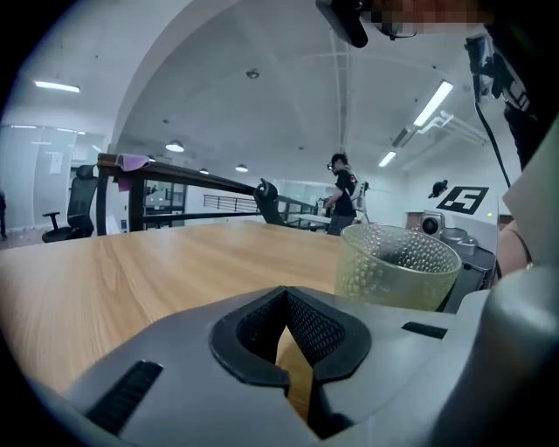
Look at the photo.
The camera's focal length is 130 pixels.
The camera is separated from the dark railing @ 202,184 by 0.680 meters.
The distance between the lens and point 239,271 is 0.241 meters.
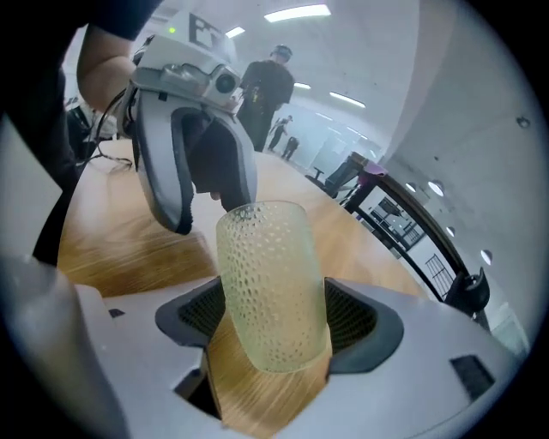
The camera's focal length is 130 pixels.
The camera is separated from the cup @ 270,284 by 0.072 meters.
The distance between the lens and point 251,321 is 0.066 meters.
